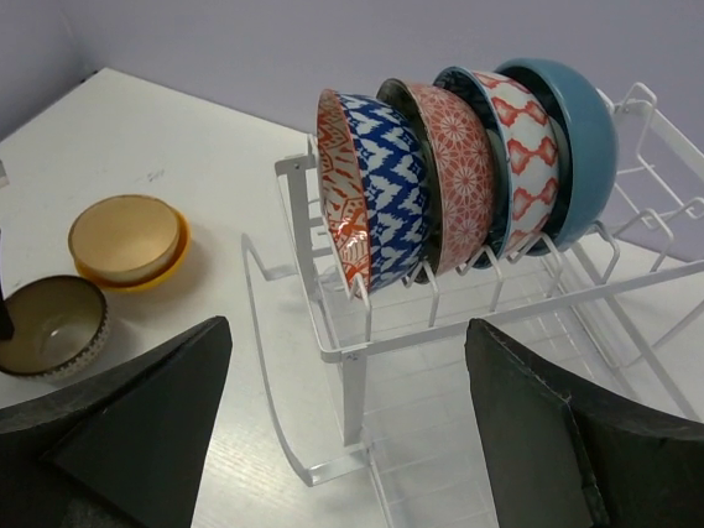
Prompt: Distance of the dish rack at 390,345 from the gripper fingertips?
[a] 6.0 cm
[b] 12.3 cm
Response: b

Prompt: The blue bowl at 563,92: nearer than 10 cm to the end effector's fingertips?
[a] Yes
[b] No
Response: b

